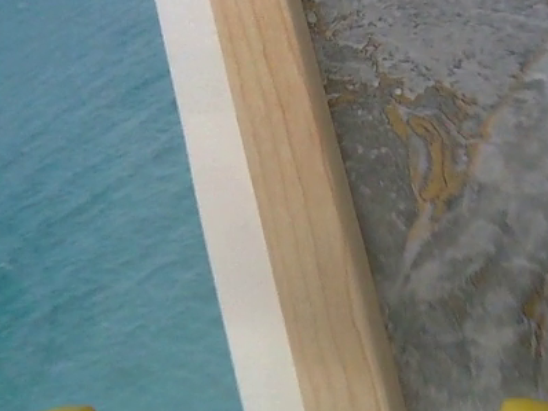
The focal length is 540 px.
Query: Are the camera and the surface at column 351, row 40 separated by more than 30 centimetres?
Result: no
